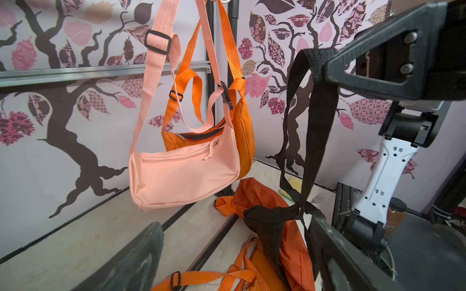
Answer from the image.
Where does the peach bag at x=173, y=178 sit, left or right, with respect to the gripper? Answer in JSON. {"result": "left"}
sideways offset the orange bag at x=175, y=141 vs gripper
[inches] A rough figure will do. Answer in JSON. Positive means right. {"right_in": -6}
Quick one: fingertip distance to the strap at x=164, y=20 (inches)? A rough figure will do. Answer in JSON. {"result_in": 13}
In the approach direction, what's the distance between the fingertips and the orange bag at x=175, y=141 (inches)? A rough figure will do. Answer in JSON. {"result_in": 13}
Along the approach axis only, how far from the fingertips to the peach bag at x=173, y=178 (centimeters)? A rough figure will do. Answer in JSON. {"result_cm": 23}
